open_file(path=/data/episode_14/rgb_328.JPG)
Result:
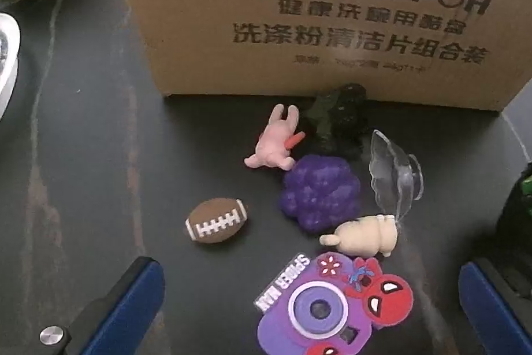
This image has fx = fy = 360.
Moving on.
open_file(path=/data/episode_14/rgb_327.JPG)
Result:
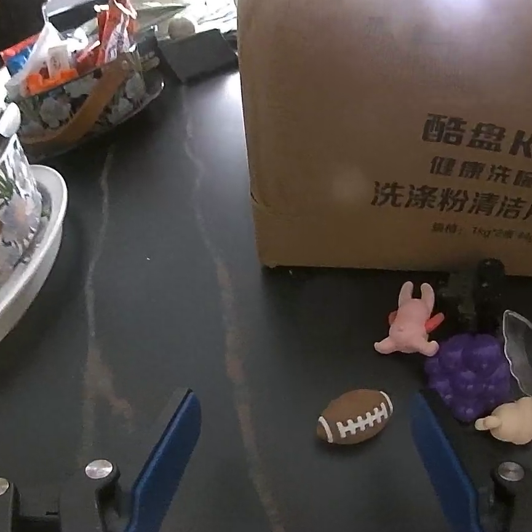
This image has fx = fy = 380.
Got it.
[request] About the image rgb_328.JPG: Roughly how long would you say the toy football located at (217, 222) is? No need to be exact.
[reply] About 3 centimeters
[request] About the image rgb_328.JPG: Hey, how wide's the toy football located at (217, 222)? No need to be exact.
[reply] About 2 centimeters
